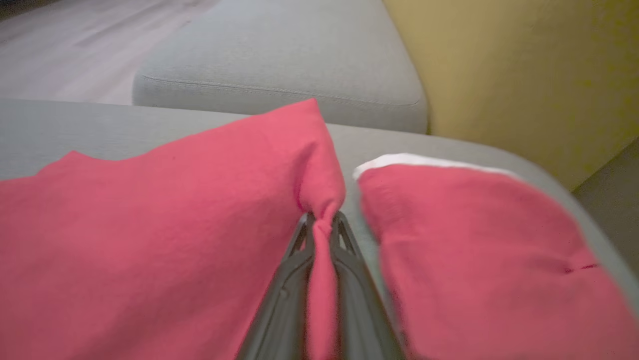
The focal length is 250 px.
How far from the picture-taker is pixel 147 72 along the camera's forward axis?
16.20 inches

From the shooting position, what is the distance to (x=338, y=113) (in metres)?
0.409

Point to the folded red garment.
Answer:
[150, 224]

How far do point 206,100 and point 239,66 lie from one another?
8.2cm

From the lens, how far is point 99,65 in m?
1.175

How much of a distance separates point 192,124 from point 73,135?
0.113 meters

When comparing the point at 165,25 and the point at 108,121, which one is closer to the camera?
the point at 108,121

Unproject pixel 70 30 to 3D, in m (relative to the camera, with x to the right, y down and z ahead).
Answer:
(-1.652, -1.122, 1.507)

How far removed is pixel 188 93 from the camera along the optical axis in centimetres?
40.9

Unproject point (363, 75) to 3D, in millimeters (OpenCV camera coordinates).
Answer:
(73, -212, 416)

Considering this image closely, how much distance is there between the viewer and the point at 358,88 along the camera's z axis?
1.331ft

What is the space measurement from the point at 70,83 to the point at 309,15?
1.213 m

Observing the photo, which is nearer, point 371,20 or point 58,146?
point 58,146

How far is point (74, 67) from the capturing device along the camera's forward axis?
1154 mm

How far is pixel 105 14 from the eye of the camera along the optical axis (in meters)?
1.735

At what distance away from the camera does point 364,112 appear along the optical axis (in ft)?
1.345

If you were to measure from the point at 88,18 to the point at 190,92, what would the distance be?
2249 millimetres

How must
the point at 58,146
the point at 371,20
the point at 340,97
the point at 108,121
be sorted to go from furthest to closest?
the point at 371,20
the point at 340,97
the point at 108,121
the point at 58,146
